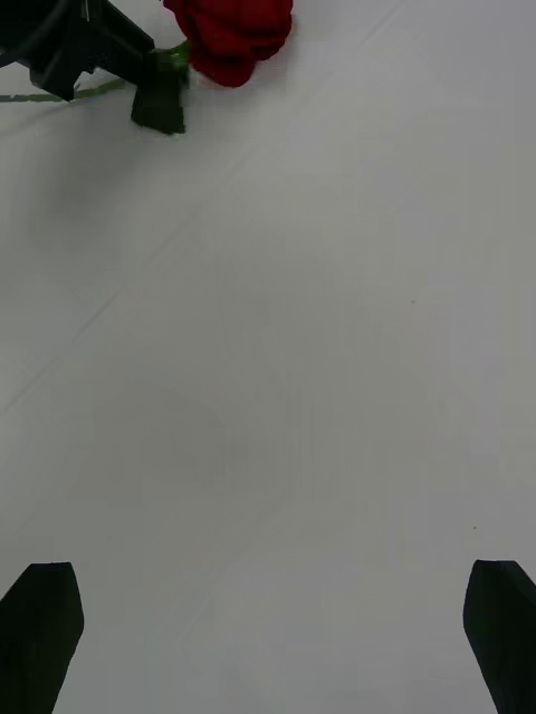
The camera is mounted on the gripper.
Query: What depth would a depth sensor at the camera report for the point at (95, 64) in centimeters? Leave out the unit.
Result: 31.3
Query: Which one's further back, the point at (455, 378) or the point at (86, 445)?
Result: point at (86, 445)
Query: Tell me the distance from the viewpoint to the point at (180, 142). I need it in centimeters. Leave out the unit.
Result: 34.2
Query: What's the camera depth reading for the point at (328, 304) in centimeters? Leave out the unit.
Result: 28.2
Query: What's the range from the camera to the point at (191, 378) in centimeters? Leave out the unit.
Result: 30.7
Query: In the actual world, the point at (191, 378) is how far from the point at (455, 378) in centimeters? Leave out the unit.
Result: 16.9
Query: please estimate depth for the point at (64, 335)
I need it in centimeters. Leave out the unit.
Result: 35.2
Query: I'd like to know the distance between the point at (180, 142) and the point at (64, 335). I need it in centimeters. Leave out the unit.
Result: 17.9
